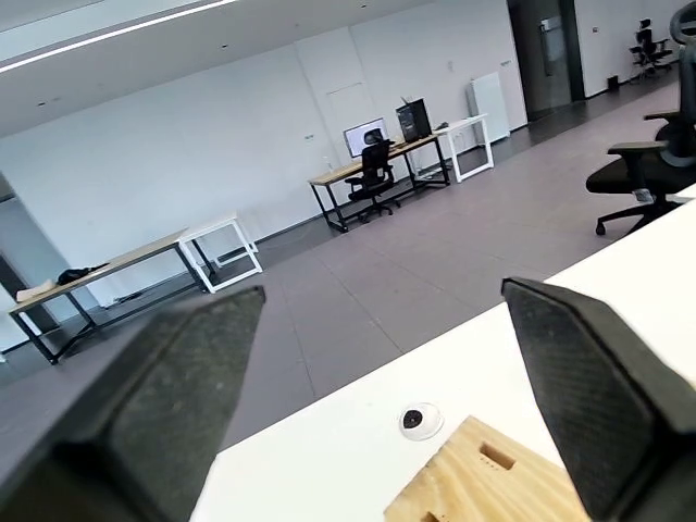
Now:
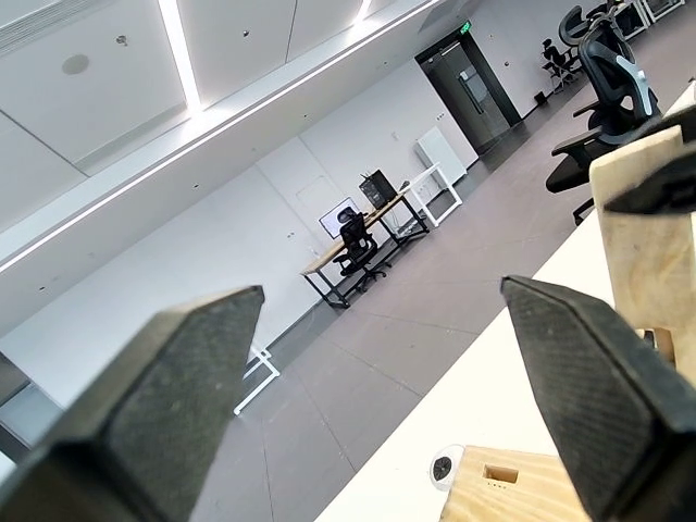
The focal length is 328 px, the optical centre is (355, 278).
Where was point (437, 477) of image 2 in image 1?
[406, 426]
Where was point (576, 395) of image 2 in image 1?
on the gripper
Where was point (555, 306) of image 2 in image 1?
on the gripper
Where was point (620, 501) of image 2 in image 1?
on the gripper
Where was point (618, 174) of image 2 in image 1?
out of view
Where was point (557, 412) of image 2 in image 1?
on the gripper
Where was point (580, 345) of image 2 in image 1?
on the gripper
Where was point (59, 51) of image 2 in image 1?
out of view
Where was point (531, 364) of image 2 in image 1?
on the gripper
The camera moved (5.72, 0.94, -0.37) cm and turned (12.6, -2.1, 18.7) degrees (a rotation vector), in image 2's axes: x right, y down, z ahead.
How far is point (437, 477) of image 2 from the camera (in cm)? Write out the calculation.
Same point in image 1: (406, 426)
Lens distortion: small
Without the rotation = (406, 426) rotated by (-12.6, 2.1, -18.7) degrees = (490, 493)
Parallax in x = 490 - 437 = 53 px
Pixels from centre = 490 - 355 = 135 px
Depth = (focal length · move right - pixels from centre · move ahead) / parallax = (328 · 5.72 - 135 · (-0.37)) / 53 = (1876.16 - (-49.95)) / 53 = 1926.11 / 53 = 36.3 cm
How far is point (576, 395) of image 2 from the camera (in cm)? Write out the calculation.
Same point in image 1: it moves with the camera, so can't triangulate
Depth ≈ 6.3 cm
